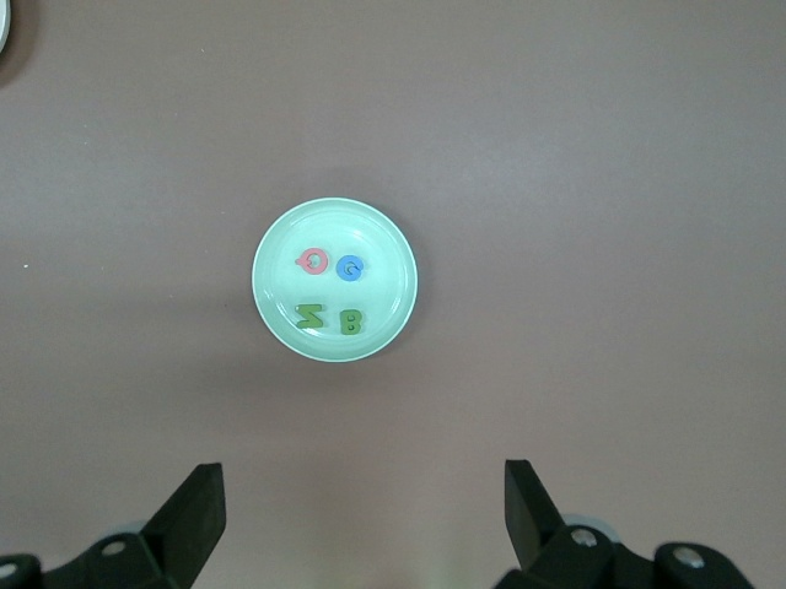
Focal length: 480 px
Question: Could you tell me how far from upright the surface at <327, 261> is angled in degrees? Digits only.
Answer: 87

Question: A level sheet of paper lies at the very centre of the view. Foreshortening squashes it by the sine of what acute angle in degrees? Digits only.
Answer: 81

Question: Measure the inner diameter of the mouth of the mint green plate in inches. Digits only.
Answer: 7

